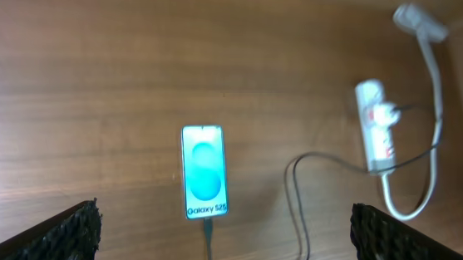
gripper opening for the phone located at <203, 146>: 7.1 centimeters
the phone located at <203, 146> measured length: 14.7 centimeters
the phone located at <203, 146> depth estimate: 44.6 centimeters
